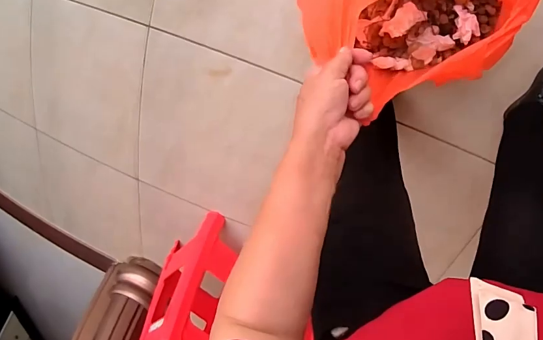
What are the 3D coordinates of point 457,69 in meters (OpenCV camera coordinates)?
(0.292, -0.168, 0.588)

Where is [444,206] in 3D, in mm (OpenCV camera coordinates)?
(497, 107, 1081)

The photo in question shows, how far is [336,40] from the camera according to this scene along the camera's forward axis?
436 mm

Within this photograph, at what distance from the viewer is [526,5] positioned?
0.554 m

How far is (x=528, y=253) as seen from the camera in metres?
0.576

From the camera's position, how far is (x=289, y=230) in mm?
367

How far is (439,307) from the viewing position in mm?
294

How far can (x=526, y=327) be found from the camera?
191 millimetres

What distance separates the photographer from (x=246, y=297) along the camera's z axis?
357 millimetres

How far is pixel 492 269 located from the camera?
0.587 metres

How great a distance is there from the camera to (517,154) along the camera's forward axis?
2.524 feet
